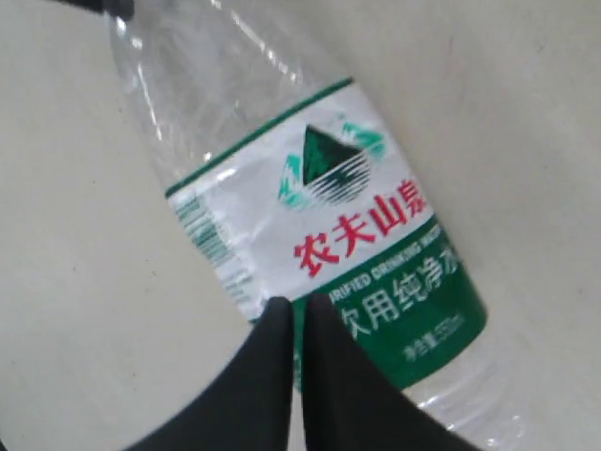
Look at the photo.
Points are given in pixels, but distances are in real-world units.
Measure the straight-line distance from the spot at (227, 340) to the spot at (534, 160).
14.9 centimeters
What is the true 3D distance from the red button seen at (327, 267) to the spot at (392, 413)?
no red button in view
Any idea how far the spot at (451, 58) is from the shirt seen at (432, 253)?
not in this picture
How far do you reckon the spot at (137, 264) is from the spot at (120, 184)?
3.8 centimeters
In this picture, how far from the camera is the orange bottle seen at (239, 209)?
not in the image
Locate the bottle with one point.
(319, 215)
